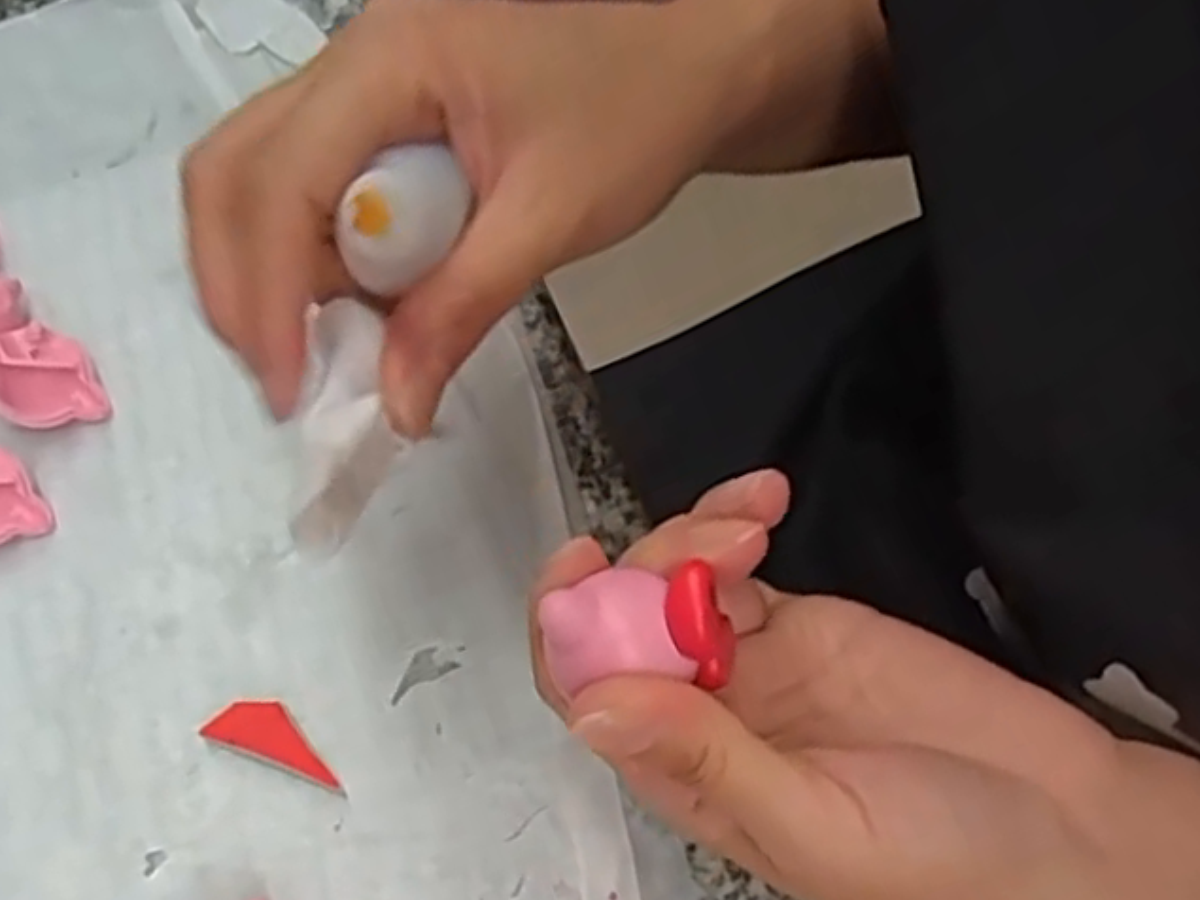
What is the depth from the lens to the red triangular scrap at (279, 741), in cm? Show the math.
Edges: (200, 731), (342, 787)
Actual span parallel to the image plane ≈ 3.9 cm
Span in the image = √((342 - 200)² + (787 - 731)²) = 153 px
Focal length ≈ 1110 px
Distance = focal length × actual span / span in the image = 1110 × 3.9 / 153 = 28.3 cm
